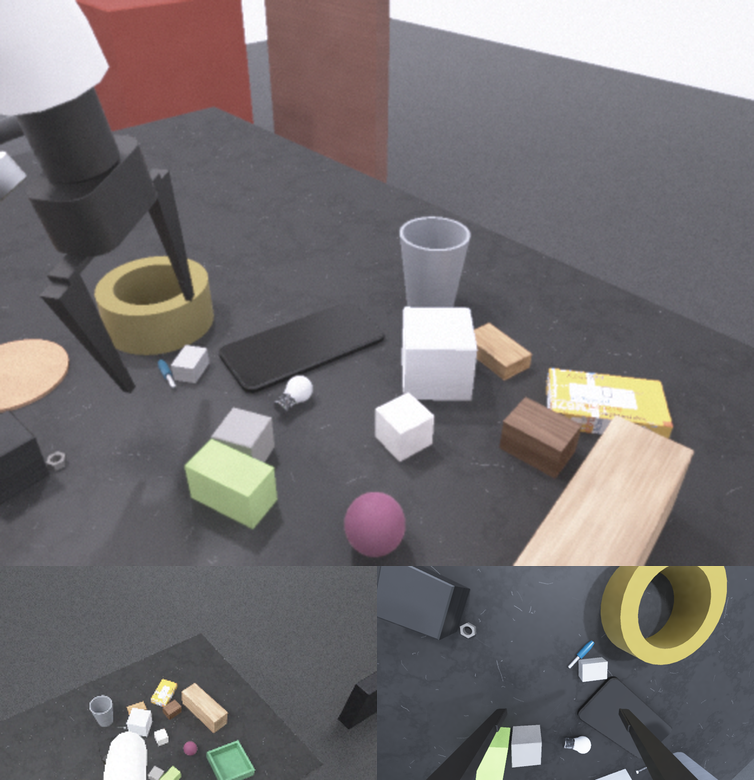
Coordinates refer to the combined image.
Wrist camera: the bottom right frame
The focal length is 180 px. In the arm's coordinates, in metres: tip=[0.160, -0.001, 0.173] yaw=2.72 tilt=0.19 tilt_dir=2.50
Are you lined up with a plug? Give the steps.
Plug: at (582, 653)
Where the gripper would land: (551, 677)
Gap right in the image ≈ 0.035 m
Gap up in the image ≈ 0.031 m
Image right, in the arm's axes = (cos(yaw), sin(yaw)) = (cos(2.72), sin(2.72)) = (-0.912, 0.409)
Image up, in the arm's axes = (-sin(yaw), cos(yaw)) = (-0.409, -0.912)
Move = gap right · image right + gap up · image up = 0.035 · (-0.912, 0.409) + 0.031 · (-0.409, -0.912) = (-0.045, -0.014) m
Target = tip + move = (0.160, -0.001) + (-0.045, -0.014) = (0.115, -0.015) m
Distance to move = √((-0.045)² + (-0.014)²) = 0.047 m
Lined up (within 0.02 m)? 0.047 ≥ 0.02, so no
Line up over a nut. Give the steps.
Nut: at (464, 632)
Where the gripper would land: (551, 677)
Gap right in the image ≈ -0.088 m
Gap up in the image ≈ 0.058 m
Image right, in the arm's axes = (cos(yaw), sin(yaw)) = (cos(2.72), sin(2.72)) = (-0.912, 0.409)
Image up, in the arm's axes = (-sin(yaw), cos(yaw)) = (-0.409, -0.912)
Move = gap right · image right + gap up · image up = -0.088 · (-0.912, 0.409) + 0.058 · (-0.409, -0.912) = (0.057, -0.089) m
Target = tip + move = (0.160, -0.001) + (0.057, -0.089) = (0.217, -0.090) m
Distance to move = √(0.057² + (-0.089)²) = 0.106 m
Already lined up (within 0.02 m)? 0.106 ≥ 0.02, so no
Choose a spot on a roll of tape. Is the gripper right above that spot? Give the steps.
Roll of tape: at (684, 618)
Where the gripper would land: (551, 677)
Gap right in the image ≈ 0.149 m
Gap up in the image ≈ 0.069 m
Image right, in the arm's axes = (cos(yaw), sin(yaw)) = (cos(2.72), sin(2.72)) = (-0.912, 0.409)
Image up, in the arm's axes = (-sin(yaw), cos(yaw)) = (-0.409, -0.912)
Move = gap right · image right + gap up · image up = 0.149 · (-0.912, 0.409) + 0.069 · (-0.409, -0.912) = (-0.164, -0.002) m
Target = tip + move = (0.160, -0.001) + (-0.164, -0.002) = (-0.004, -0.003) m
Distance to move = √((-0.164)² + (-0.002)²) = 0.164 m
Lined up (within 0.02 m)? 0.164 ≥ 0.02, so no
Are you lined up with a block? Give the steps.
Block: at (592, 669)
Where the gripper would land: (551, 677)
Gap right in the image ≈ 0.046 m
Gap up in the image ≈ 0.014 m
Image right, in the arm's axes = (cos(yaw), sin(yaw)) = (cos(2.72), sin(2.72)) = (-0.912, 0.409)
Image up, in the arm's axes = (-sin(yaw), cos(yaw)) = (-0.409, -0.912)
Move = gap right · image right + gap up · image up = 0.046 · (-0.912, 0.409) + 0.014 · (-0.409, -0.912) = (-0.048, 0.006) m
Target = tip + move = (0.160, -0.001) + (-0.048, 0.006) = (0.112, 0.005) m
Distance to move = √((-0.048)² + 0.006²) = 0.048 m
Lined up (within 0.02 m)? 0.048 ≥ 0.02, so no
